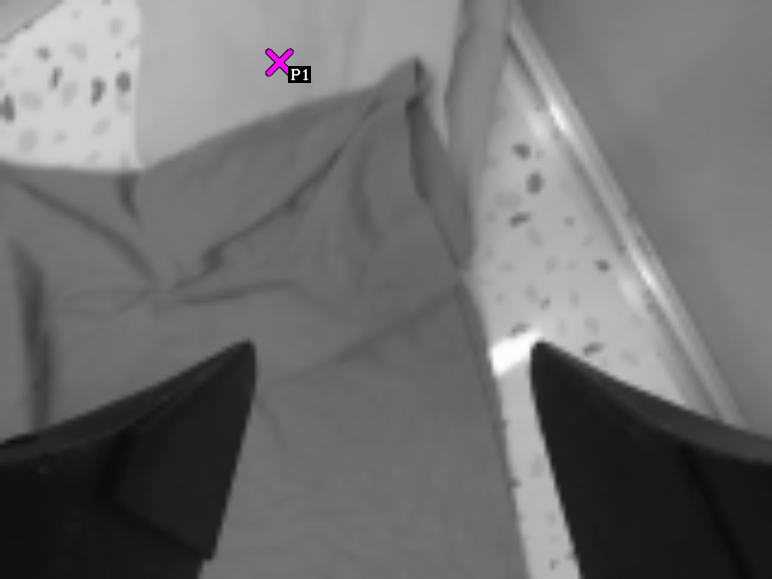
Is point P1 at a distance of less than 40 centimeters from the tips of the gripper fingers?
Yep

